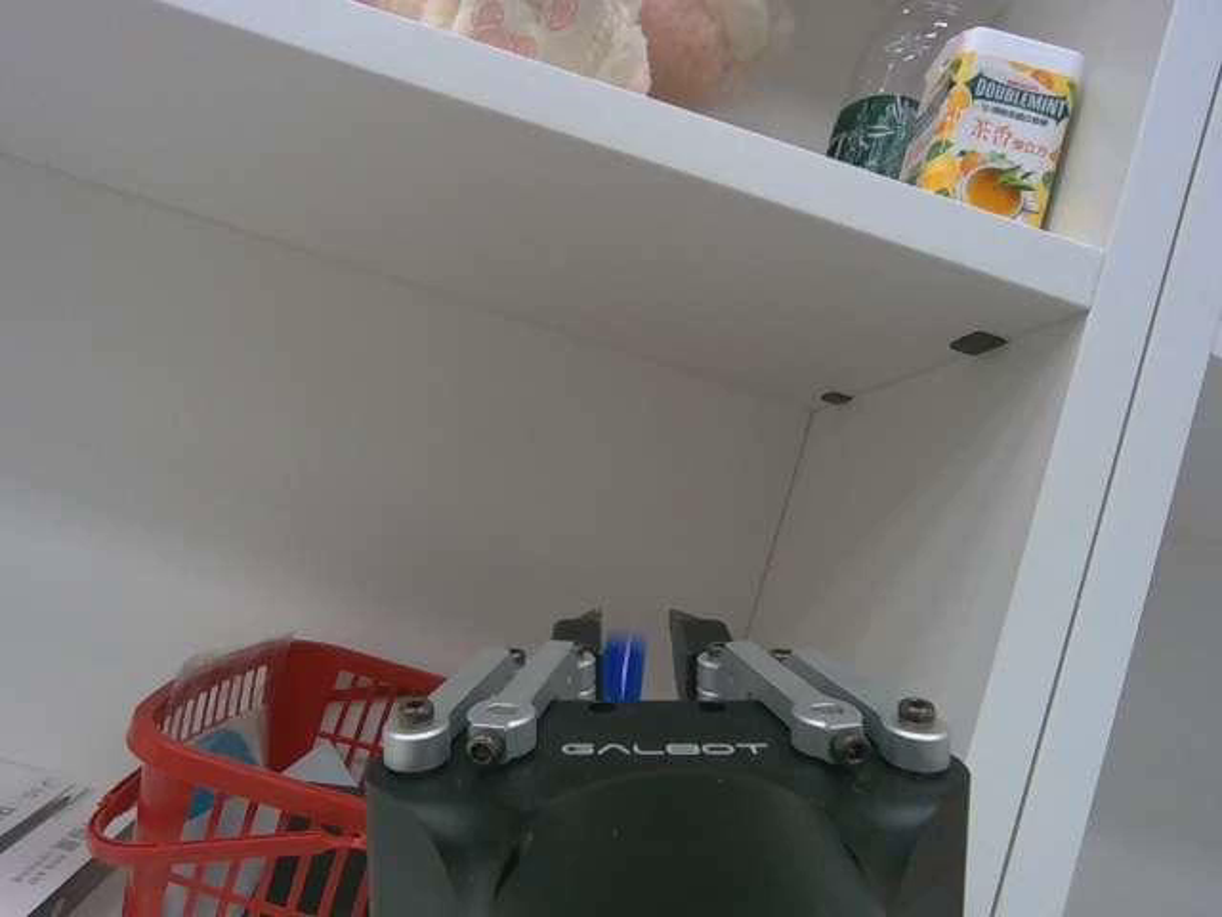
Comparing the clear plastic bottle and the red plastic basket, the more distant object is the clear plastic bottle.
